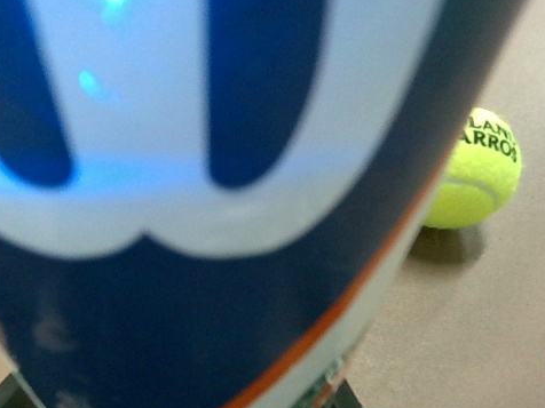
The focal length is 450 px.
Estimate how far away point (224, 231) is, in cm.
7.4
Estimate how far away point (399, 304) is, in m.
0.22
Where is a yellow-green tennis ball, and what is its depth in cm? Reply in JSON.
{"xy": [479, 183], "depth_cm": 21.1}
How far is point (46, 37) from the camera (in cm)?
6.1
